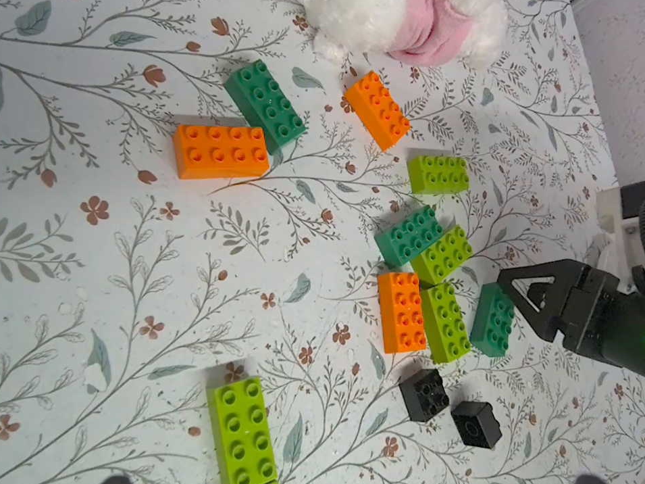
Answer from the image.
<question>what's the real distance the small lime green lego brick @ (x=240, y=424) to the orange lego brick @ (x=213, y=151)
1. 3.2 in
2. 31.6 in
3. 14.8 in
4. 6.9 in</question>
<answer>4</answer>
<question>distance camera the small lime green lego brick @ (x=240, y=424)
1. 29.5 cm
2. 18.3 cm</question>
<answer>1</answer>
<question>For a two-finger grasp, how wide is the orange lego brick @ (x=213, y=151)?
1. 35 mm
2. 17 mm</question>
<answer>1</answer>
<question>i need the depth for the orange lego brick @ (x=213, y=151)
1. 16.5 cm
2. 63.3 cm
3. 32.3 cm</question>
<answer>3</answer>
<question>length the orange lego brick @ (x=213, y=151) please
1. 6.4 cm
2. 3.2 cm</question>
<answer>1</answer>
